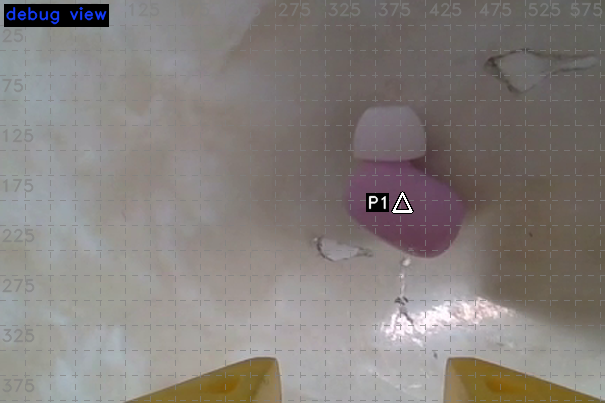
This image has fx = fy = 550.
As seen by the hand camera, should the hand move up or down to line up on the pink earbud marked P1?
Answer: up
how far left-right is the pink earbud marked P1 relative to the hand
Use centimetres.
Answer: 0.7 to the right
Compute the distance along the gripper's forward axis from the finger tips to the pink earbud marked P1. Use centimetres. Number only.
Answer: 1.6
